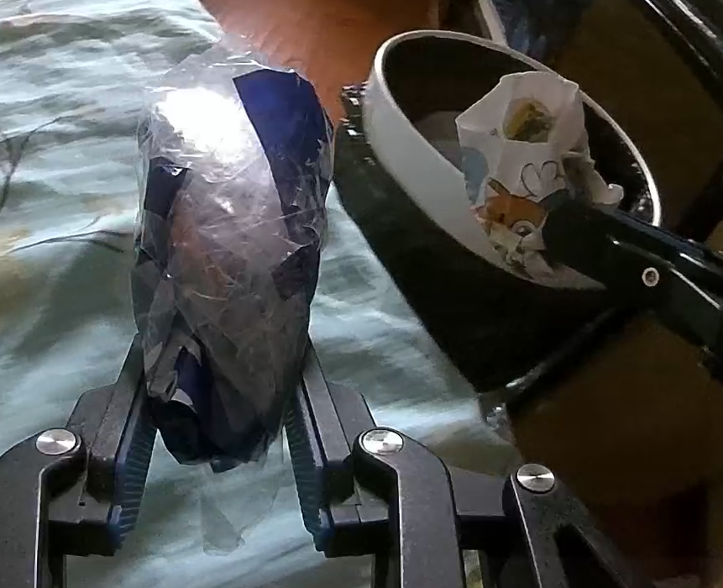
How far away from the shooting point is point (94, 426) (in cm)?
7.9

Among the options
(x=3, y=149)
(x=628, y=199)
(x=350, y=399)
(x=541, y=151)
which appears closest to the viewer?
(x=350, y=399)

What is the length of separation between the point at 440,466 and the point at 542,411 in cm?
48.0

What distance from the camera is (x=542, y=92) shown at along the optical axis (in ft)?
0.494

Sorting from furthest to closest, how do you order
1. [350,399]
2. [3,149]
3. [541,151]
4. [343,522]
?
[3,149] > [541,151] > [350,399] > [343,522]

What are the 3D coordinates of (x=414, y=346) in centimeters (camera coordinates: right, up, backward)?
(2.2, -2.1, -21.1)

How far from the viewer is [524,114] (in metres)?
0.153

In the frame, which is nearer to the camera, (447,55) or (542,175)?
(542,175)

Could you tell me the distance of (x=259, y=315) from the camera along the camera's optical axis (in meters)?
0.098

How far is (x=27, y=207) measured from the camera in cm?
18.6

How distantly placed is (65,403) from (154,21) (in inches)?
10.01

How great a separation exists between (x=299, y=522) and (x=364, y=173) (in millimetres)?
178

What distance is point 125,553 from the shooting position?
133 mm

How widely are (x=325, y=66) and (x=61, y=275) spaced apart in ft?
3.945

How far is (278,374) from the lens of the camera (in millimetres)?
98

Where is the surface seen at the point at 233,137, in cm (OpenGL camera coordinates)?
(-2.7, 3.4, -10.6)

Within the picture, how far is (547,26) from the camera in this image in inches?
28.03

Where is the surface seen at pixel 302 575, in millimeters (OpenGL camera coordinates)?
(-12, -90, -147)

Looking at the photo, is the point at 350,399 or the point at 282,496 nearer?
the point at 350,399

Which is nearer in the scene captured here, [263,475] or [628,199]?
[263,475]

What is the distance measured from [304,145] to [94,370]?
0.365 feet

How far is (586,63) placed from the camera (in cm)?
52.1

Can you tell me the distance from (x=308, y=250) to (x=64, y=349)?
11.1 centimetres
